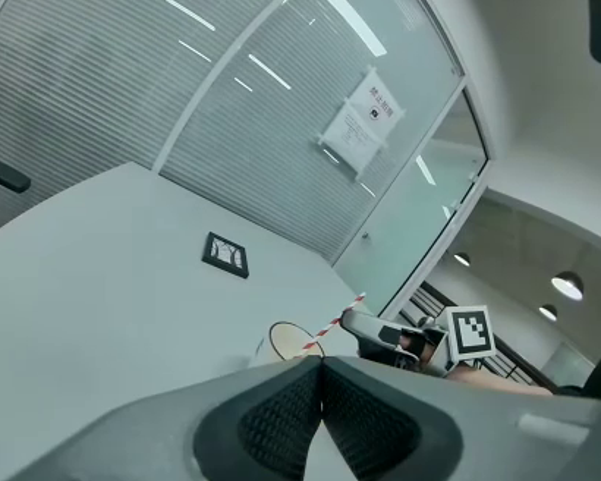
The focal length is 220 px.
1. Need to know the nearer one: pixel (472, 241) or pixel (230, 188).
The nearer one is pixel (230, 188).
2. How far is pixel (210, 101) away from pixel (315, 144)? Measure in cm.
It's about 50.8 cm.
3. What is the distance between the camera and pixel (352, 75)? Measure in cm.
Pixel (352, 75) sits about 92.4 cm away.
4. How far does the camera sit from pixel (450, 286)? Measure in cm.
About 541.4 cm from the camera.
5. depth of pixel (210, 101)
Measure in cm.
Looks like 78.3 cm.
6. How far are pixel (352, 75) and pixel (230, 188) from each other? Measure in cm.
Around 80.2 cm.
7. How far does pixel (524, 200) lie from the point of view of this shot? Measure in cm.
Around 143.5 cm.
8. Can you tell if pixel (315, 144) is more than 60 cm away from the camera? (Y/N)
Y
